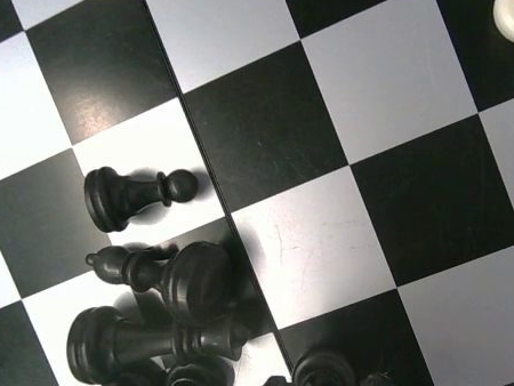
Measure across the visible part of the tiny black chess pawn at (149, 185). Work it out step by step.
Actual size ≈ 2.4 cm
Endpoints: (86, 207), (191, 172)
Apparent size = √((191 - 86)² + (207 - 172)²) = 111 px
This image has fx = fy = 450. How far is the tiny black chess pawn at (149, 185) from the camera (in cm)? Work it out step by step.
Distance = focal length · actual size / apparent size = 450 · 2.4 / 111 = 9.7 cm
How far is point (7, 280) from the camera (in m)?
0.121
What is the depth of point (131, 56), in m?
0.110
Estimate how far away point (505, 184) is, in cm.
10.2
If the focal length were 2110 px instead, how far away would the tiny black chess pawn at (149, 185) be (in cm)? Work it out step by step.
Distance = focal length · actual size / apparent size = 2110 · 2.4 / 111 = 45.6 cm
